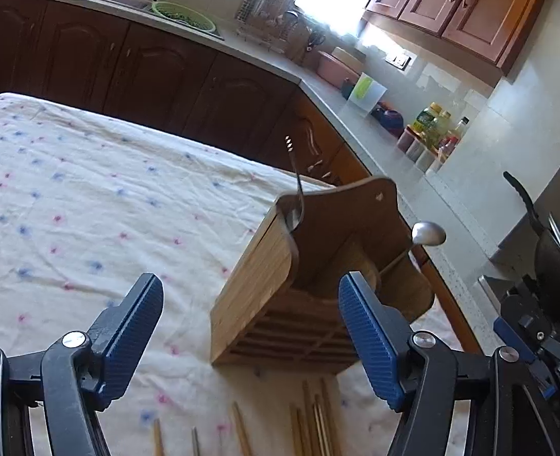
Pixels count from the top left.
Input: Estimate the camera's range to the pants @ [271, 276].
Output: Pants not visible.
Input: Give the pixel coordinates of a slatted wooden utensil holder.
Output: [263, 300]
